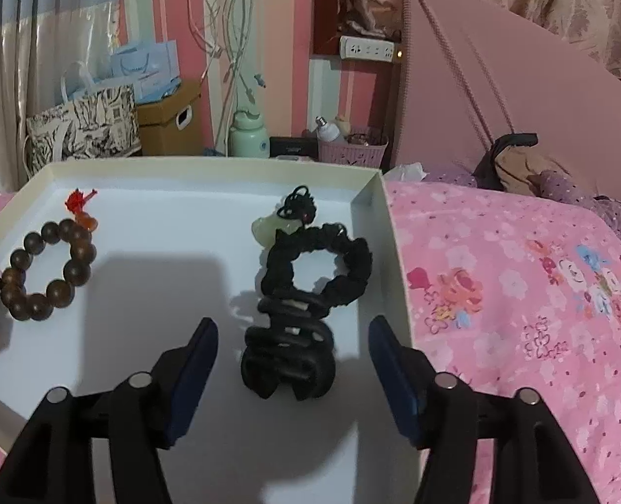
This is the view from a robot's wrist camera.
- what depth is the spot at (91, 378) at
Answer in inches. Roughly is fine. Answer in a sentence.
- The camera is 5 inches from the spot at (91, 378).
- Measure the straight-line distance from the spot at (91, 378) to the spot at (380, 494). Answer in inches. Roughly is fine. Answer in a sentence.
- It comes to 6 inches.
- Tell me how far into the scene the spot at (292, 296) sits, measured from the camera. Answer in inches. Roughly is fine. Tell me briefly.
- Roughly 6 inches from the viewpoint.
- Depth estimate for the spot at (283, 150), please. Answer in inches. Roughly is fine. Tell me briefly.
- Estimated at 35 inches.
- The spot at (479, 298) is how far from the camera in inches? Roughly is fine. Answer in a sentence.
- The depth is 7 inches.
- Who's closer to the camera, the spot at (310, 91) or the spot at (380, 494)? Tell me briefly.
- the spot at (380, 494)
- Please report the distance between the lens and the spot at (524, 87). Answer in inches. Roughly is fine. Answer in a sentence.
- It's 25 inches away.
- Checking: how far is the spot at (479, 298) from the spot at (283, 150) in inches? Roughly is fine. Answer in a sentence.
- The distance is about 31 inches.
